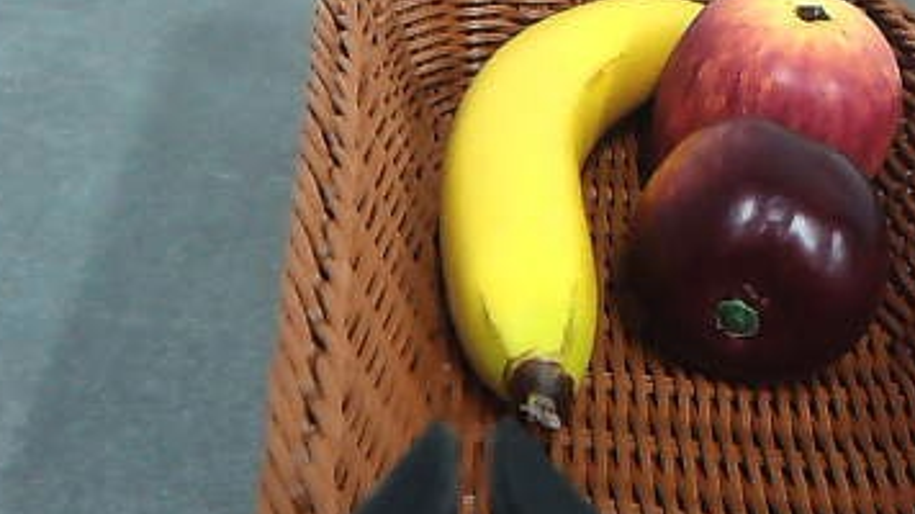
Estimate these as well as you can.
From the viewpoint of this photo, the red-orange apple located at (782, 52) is 319 millimetres away.
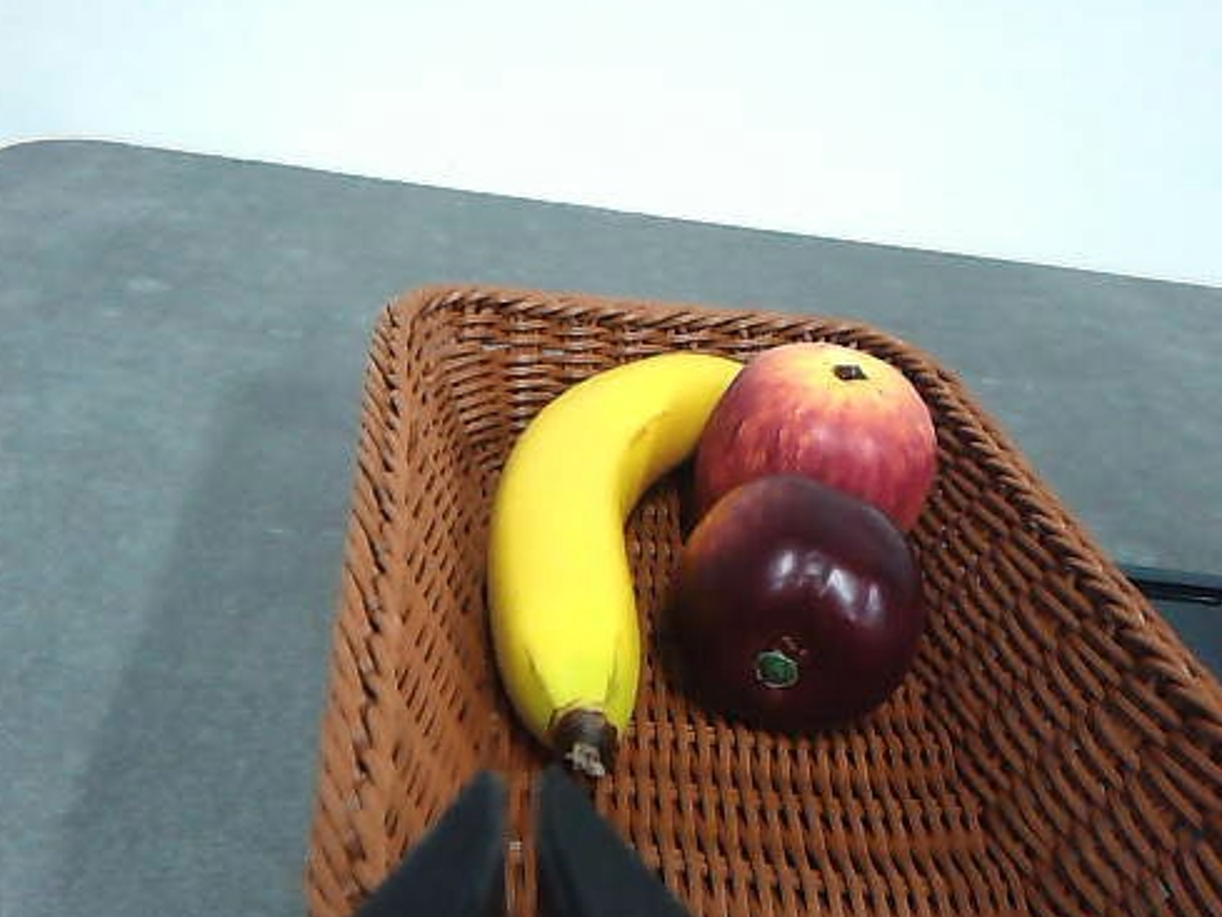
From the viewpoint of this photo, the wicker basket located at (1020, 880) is 268 millimetres away.
